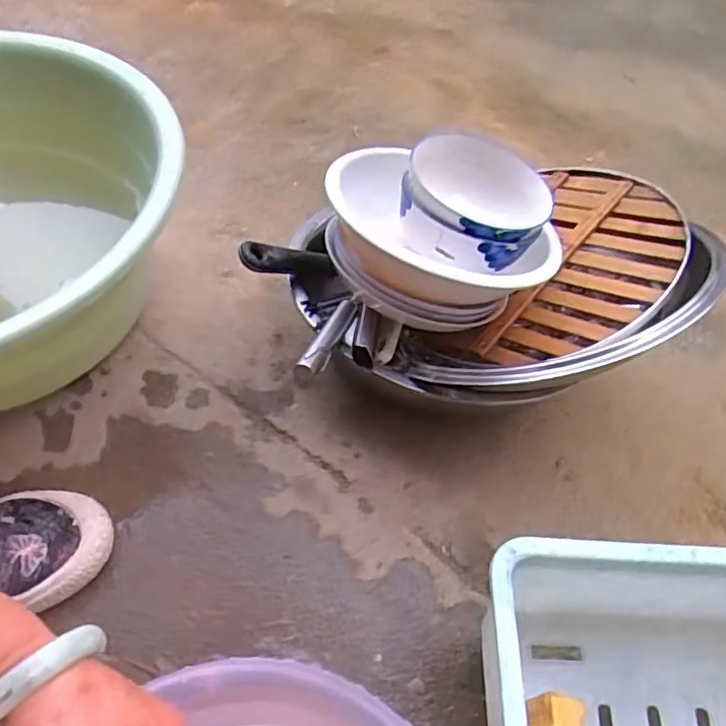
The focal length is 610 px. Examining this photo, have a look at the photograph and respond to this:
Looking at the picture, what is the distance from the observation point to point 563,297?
57.9 centimetres

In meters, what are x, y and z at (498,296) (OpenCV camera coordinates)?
(0.122, -0.060, 0.554)

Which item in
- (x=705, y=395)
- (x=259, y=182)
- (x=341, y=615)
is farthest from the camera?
(x=259, y=182)

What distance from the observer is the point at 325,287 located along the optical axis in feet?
2.070

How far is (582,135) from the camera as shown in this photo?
1209mm

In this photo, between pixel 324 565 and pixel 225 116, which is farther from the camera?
pixel 225 116

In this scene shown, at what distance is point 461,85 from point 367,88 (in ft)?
0.623

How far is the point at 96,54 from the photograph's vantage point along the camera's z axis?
0.667m

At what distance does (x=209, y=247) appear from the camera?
31.67 inches

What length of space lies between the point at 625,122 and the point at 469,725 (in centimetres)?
114.5

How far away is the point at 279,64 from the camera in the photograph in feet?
4.295

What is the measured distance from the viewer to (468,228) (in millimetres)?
510

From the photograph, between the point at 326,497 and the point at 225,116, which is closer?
the point at 326,497

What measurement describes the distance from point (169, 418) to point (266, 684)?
298 millimetres

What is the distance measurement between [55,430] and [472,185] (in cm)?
46.9

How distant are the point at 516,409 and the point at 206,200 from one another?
1.768 feet

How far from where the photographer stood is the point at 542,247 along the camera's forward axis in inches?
22.92

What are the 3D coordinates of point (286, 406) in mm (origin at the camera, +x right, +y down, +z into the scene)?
(-79, 45, 635)

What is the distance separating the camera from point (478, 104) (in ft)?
3.897

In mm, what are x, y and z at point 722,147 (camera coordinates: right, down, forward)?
(695, -416, 1189)

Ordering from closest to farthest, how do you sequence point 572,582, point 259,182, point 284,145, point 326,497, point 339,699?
1. point 339,699
2. point 572,582
3. point 326,497
4. point 259,182
5. point 284,145

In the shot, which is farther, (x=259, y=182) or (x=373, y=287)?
(x=259, y=182)

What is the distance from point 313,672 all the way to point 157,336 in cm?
41.6
